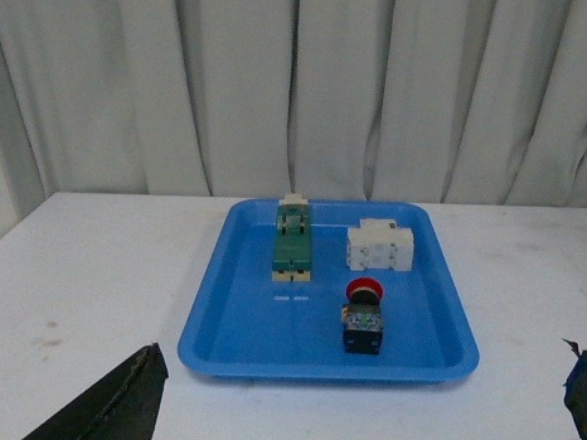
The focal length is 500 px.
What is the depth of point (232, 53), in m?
0.62
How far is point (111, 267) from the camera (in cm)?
59.5
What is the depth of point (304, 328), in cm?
50.5
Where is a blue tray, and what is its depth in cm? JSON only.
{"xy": [261, 328], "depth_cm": 50.5}
